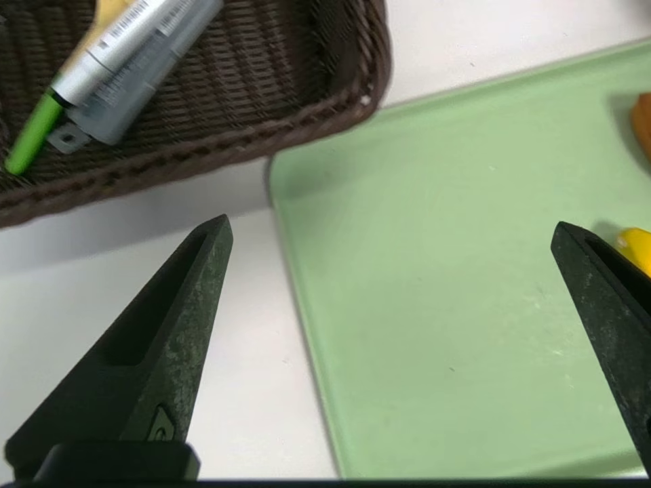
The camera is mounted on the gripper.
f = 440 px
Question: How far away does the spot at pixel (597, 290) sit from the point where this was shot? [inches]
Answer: 3.8

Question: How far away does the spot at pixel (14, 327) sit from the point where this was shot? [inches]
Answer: 13.3

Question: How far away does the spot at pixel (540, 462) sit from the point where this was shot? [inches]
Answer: 11.0

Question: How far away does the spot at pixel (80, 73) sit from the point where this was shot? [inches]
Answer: 10.9

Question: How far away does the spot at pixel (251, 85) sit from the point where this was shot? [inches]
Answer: 12.0

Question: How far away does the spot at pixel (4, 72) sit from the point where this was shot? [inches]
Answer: 12.8

